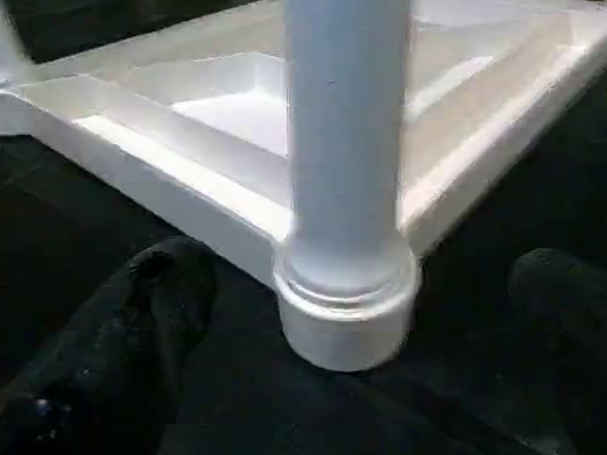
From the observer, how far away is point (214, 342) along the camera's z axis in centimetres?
20.8

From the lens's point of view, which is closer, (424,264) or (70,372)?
(70,372)

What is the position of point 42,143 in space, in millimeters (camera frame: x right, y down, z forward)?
(-205, -66, 365)

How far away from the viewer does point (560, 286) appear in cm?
7.9

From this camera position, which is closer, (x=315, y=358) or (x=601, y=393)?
(x=601, y=393)

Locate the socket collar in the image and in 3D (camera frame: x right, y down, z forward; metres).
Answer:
(344, 311), at (0.015, 0.031, 0.166)

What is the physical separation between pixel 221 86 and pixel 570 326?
1.214 ft

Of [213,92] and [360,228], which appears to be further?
[213,92]

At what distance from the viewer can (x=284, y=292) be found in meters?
0.175

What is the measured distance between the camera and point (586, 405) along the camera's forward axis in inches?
2.84

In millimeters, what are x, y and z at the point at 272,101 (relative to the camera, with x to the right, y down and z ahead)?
(-27, -107, 389)

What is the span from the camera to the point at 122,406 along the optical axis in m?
0.066

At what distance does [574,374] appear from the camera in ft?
0.244

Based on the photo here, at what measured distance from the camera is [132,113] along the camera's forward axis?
0.336 m

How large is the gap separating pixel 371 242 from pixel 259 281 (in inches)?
3.45

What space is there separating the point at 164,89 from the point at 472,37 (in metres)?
0.298

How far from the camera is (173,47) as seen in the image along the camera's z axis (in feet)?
1.353

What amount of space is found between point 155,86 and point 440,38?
0.896 ft
